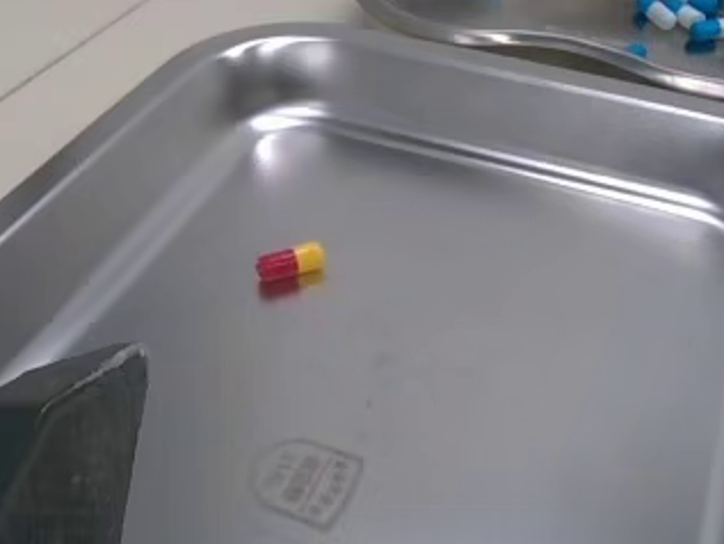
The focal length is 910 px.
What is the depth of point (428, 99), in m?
0.294
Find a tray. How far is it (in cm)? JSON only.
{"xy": [572, 1], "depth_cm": 36.7}
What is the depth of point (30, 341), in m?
0.230
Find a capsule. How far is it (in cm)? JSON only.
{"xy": [286, 264], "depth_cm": 24.2}
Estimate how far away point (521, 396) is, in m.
0.217
